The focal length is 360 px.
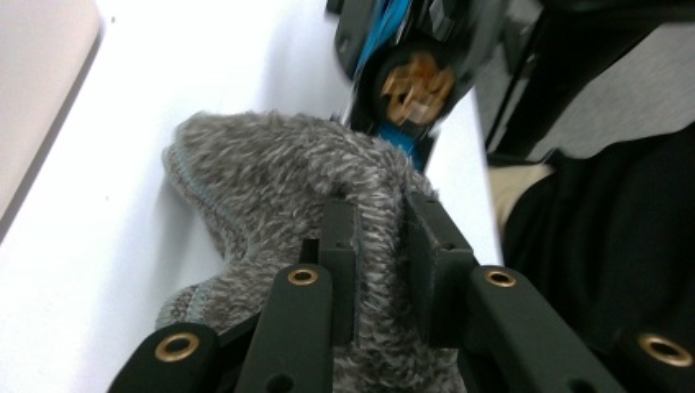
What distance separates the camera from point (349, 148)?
111 mm

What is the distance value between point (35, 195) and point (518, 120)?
516 mm

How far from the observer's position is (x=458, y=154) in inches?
9.51

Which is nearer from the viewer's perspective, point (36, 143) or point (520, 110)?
point (36, 143)

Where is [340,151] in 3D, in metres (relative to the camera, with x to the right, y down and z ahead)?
(-0.002, -0.014, 0.110)

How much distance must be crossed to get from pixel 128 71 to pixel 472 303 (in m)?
0.256

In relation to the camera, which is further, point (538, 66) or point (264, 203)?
point (538, 66)

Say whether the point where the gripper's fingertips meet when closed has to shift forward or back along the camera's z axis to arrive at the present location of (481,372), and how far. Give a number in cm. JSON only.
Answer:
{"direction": "back", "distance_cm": 4.8}

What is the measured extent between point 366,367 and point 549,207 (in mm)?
308

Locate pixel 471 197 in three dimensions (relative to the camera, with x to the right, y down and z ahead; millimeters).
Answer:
(79, 0, 229)

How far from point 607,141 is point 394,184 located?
134.8 cm

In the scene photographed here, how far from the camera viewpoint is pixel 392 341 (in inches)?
3.46

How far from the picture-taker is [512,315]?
59mm

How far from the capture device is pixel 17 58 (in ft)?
0.567

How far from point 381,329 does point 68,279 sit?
0.173 meters

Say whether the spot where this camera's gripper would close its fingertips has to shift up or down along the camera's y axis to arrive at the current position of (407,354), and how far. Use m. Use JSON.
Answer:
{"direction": "down", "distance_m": 0.032}

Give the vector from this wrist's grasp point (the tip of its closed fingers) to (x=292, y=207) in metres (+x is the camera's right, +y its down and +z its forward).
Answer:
(-0.027, -0.004, -0.002)

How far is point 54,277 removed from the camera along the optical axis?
176 mm

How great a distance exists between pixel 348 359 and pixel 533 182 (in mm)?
348

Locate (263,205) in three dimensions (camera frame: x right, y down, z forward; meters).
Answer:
(-0.028, 0.003, 0.118)

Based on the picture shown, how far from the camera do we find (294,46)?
0.260 meters

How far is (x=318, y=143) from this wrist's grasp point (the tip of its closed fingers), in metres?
0.031

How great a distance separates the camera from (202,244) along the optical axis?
193mm

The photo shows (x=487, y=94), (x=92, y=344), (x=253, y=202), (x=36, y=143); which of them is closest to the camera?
(x=253, y=202)

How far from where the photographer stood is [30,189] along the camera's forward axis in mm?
192

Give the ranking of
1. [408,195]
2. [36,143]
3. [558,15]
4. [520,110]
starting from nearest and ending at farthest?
[408,195] → [36,143] → [558,15] → [520,110]

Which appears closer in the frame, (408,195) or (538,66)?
(408,195)
